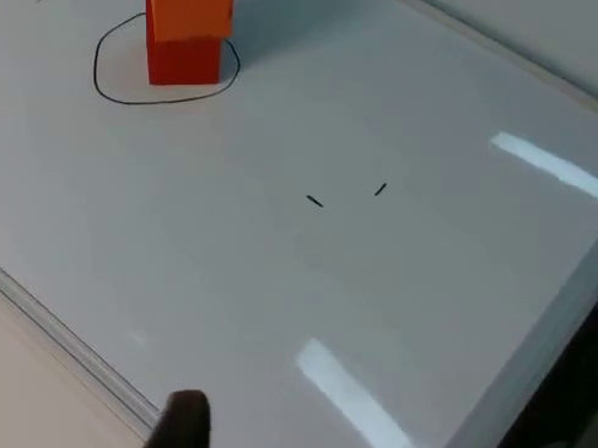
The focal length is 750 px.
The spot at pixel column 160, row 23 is seventy-one millimetres above the work surface.
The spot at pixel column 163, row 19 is seventy-five millimetres above the work surface.
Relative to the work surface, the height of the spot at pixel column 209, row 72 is sixteen millimetres.
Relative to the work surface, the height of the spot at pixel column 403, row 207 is zero millimetres.
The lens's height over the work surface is four hundred twenty-two millimetres.
